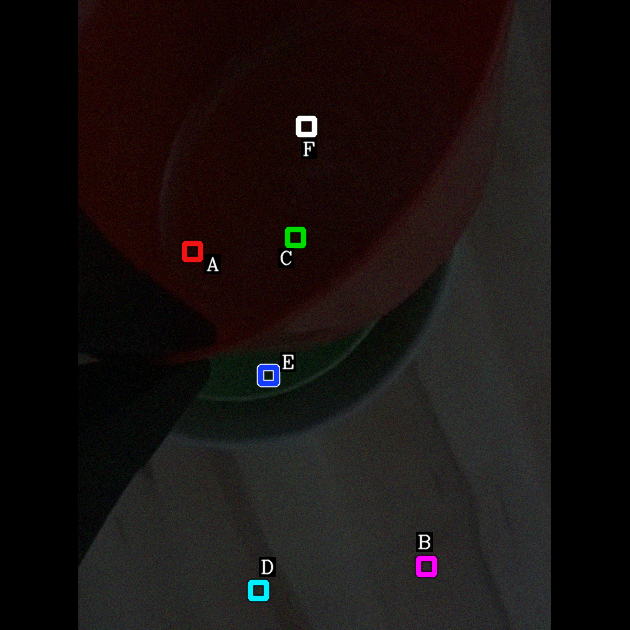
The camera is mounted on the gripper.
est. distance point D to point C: 22.6 centimeters
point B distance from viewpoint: 26.8 centimeters
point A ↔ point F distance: 4.2 centimeters
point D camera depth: 28.6 centimeters
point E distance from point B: 14.8 centimeters
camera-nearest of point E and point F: point F
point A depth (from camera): 13.6 centimeters
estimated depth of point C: 13.0 centimeters
